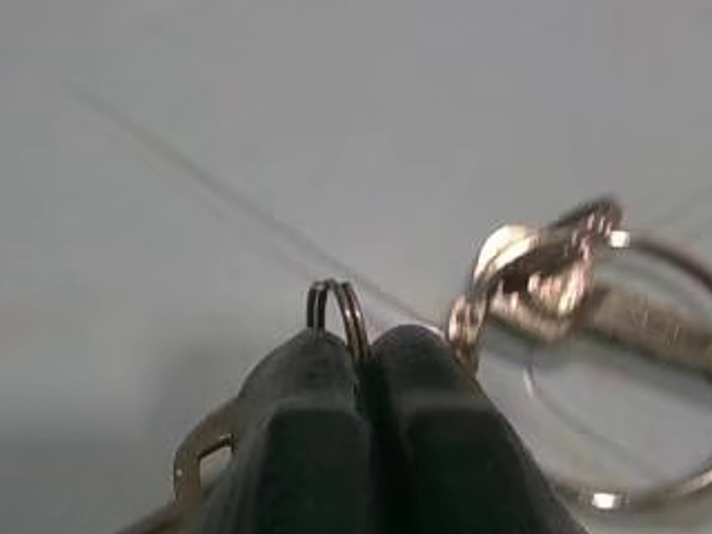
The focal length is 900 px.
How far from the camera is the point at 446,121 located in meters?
0.158

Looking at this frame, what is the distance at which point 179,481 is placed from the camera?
10.1 centimetres

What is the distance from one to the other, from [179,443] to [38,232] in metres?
0.046

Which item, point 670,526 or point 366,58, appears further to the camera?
point 366,58

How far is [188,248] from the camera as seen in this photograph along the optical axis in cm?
13.4

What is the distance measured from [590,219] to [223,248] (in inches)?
2.15

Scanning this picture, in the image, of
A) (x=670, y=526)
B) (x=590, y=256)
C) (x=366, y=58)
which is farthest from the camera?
(x=366, y=58)

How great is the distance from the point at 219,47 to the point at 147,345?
7.5 cm

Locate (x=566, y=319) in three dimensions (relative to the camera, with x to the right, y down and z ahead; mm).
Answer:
(28, 7, 125)

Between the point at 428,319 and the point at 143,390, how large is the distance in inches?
1.55

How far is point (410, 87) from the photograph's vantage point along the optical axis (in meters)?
0.166

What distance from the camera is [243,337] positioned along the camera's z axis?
12.2 centimetres

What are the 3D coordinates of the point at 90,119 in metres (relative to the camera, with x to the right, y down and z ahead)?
(-0.047, -0.026, 0.157)

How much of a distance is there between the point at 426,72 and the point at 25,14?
0.082 metres

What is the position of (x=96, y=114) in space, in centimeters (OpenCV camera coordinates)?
(-4.6, -2.7, 15.8)

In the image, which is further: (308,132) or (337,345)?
(308,132)

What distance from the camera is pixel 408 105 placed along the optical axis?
6.37 inches

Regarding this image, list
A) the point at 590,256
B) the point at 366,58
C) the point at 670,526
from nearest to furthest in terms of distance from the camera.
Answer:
1. the point at 670,526
2. the point at 590,256
3. the point at 366,58

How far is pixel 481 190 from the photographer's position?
145 millimetres

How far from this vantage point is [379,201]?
0.468ft

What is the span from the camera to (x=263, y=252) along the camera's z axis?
0.134 metres

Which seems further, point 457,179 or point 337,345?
point 457,179

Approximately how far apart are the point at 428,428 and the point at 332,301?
4.7 centimetres
